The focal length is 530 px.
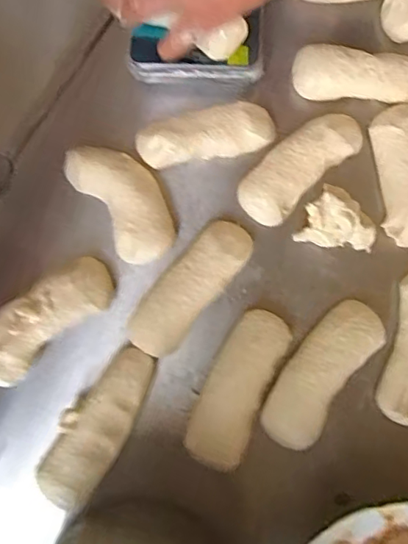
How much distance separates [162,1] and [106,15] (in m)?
0.295

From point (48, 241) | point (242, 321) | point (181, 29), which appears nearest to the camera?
point (181, 29)

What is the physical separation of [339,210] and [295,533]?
24.7 centimetres

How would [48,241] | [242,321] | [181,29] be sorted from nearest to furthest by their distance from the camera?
1. [181,29]
2. [242,321]
3. [48,241]

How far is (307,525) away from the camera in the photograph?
1.462 feet

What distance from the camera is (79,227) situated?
0.616m

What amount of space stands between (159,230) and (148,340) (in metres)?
0.079

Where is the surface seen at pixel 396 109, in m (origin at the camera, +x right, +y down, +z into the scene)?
(0.151, -0.126, 0.390)

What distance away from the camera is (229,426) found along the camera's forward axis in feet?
1.308

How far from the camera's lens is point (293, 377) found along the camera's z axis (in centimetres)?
40.4

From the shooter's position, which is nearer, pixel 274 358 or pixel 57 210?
pixel 274 358

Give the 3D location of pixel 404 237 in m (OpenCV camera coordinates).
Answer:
(0.153, -0.027, 0.398)

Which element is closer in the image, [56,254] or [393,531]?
[393,531]

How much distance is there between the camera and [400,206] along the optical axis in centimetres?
39.4

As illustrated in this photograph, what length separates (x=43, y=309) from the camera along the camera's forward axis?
397 millimetres

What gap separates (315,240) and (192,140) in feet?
0.393

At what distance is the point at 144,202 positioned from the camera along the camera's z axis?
39.8 cm

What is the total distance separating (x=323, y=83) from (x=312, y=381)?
0.745ft

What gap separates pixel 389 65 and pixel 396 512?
0.314 meters

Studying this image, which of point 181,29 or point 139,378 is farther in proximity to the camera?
point 139,378

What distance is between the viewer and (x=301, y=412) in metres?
0.399

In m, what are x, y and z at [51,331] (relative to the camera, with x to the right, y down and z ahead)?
(-0.109, 0.040, 0.403)

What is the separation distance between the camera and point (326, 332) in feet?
1.317
